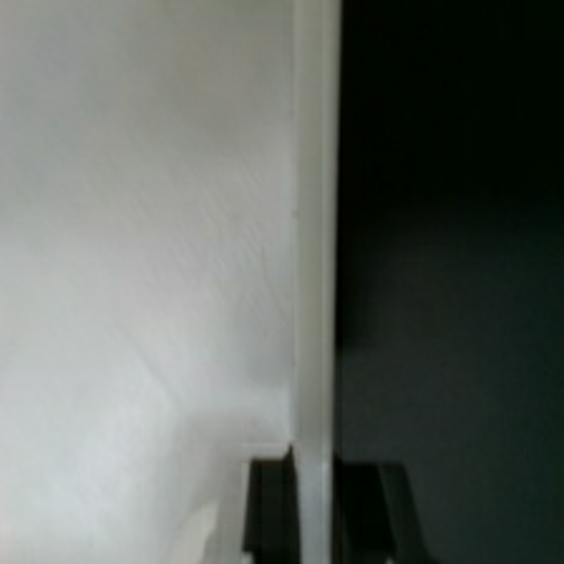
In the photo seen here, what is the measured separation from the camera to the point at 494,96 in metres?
0.09

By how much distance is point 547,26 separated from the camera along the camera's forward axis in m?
0.09

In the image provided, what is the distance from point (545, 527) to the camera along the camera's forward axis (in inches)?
4.54

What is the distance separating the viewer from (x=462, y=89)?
9.3 cm

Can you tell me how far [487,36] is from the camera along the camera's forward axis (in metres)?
0.09

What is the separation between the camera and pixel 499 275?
3.99 inches

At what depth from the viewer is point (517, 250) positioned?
10.0cm

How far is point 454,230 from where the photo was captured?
100 mm
